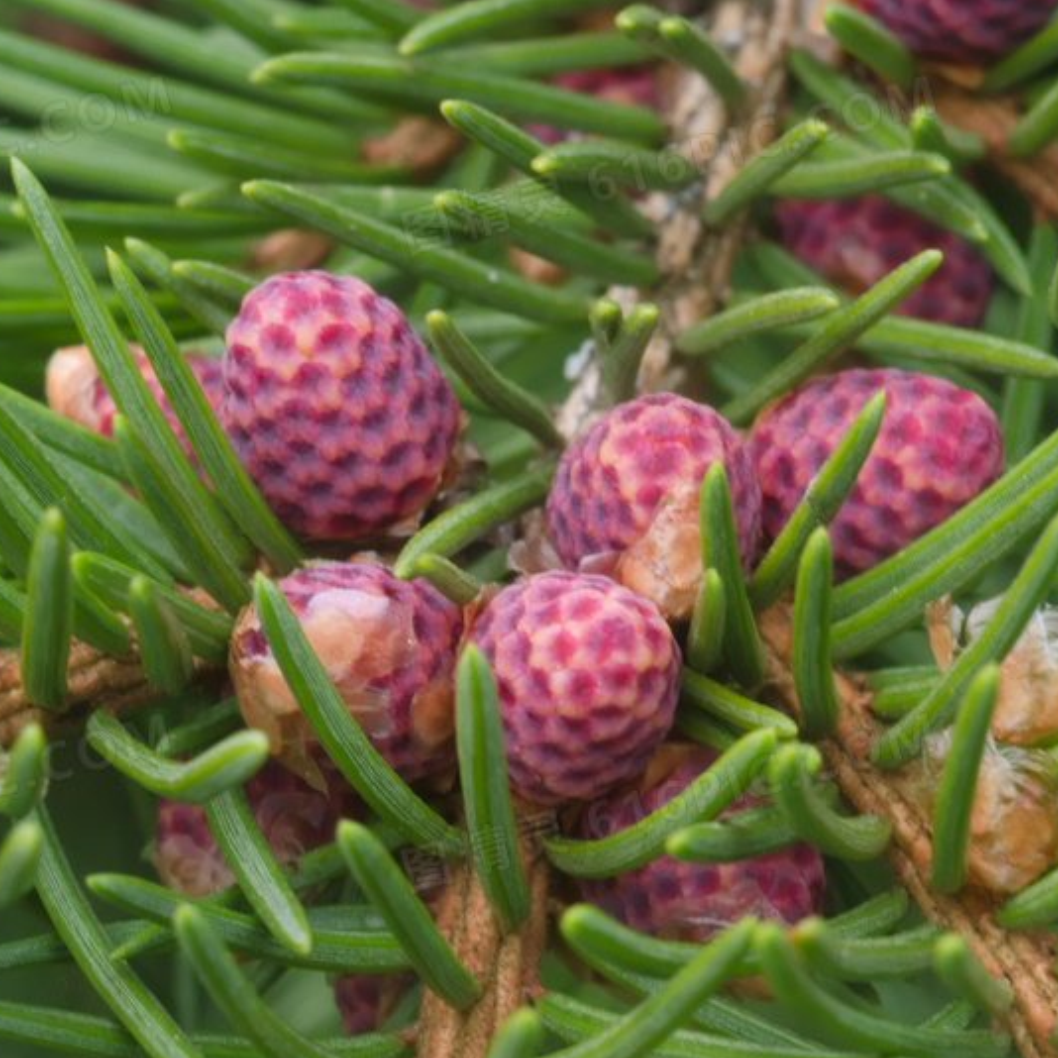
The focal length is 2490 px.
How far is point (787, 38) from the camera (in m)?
0.135
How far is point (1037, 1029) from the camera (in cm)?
10.2
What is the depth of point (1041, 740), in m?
0.106
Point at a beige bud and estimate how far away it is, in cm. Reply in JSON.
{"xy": [1011, 813], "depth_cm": 10.3}
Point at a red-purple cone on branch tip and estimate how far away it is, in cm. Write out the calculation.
Location: (335, 407)
Endpoints: (276, 278), (393, 528)
Size in the image = sqrt((393 - 276)^2 + (528 - 278)^2) = 276 px
Physical size ≈ 1.2 cm
Depth = focal length * physical size / size in the image = 2490 * 1.2 / 276 = 10.8 cm
